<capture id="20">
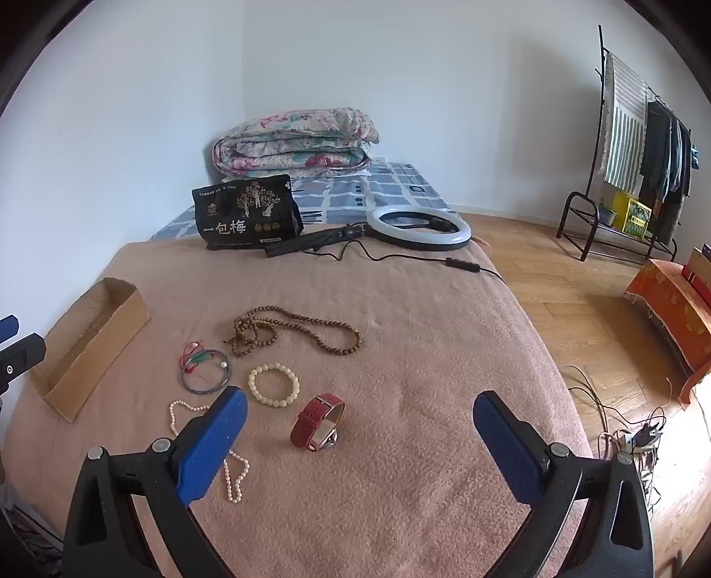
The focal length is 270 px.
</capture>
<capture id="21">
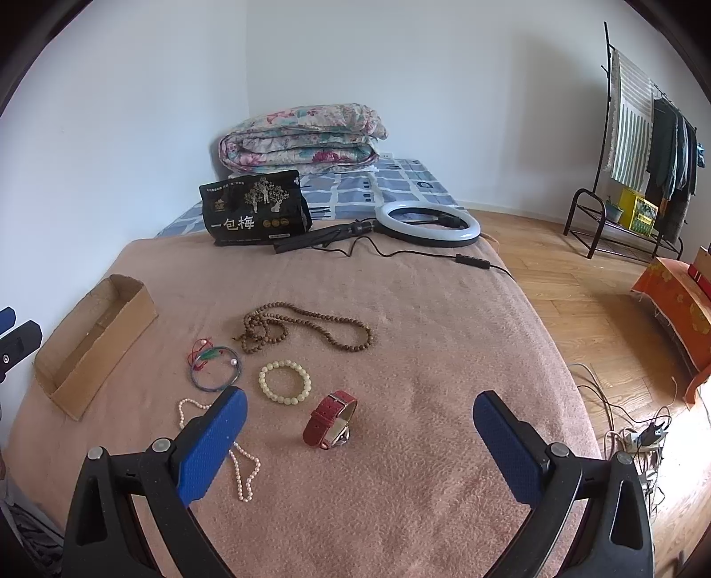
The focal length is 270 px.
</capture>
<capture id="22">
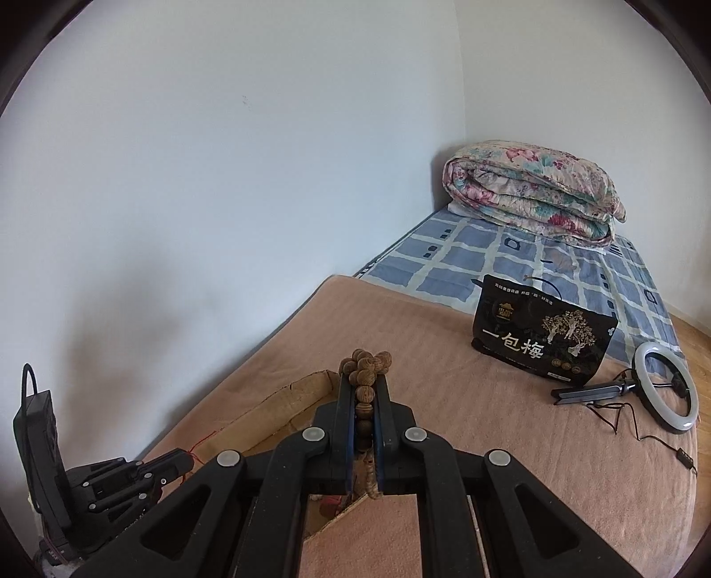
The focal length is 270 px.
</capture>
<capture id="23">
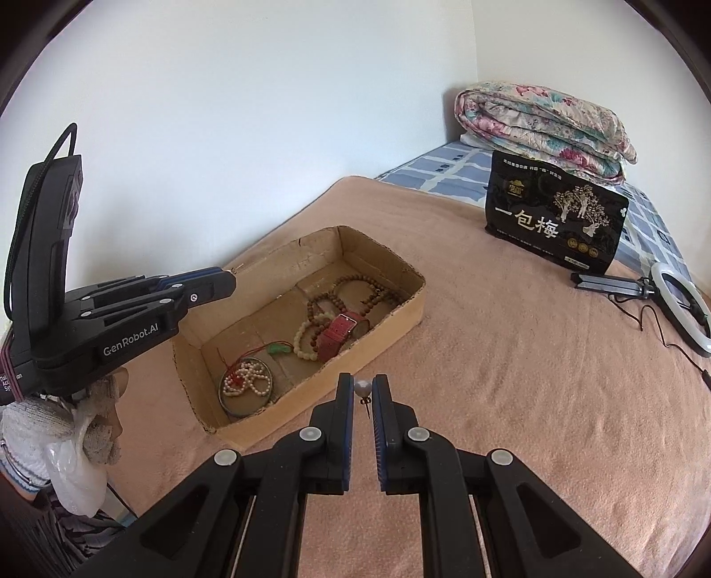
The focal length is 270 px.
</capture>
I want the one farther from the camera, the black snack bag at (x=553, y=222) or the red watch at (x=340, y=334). the black snack bag
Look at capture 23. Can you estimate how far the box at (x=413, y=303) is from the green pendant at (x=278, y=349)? 15.5 cm
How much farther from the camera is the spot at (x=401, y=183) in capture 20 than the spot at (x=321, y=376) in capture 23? 79.7 cm
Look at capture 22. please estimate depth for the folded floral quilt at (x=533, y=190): 75.8 cm
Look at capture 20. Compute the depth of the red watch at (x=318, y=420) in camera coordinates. 22.4 cm
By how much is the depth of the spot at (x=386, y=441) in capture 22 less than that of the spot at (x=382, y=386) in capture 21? 22.5 cm
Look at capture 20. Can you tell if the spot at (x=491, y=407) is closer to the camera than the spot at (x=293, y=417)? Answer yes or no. yes
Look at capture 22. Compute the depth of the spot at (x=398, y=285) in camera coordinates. 64.1 cm
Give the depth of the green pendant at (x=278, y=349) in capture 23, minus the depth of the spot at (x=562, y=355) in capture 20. -44.9 cm
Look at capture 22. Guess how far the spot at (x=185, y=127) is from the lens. 25.7 cm
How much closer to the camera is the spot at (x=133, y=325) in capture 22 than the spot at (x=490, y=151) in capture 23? 52.4 cm
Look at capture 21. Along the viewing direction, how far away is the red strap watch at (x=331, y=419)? 22.4 cm
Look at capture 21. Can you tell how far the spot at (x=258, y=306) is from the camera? 40.2 cm
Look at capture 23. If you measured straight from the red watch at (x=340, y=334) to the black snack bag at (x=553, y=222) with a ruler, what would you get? 35.7 cm
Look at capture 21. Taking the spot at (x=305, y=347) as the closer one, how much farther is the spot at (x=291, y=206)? 15.9 cm
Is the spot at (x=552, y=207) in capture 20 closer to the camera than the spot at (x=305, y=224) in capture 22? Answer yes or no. no
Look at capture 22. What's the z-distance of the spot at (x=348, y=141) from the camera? 53.2 cm
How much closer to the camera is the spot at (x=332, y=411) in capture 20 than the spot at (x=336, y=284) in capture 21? 19.6 cm
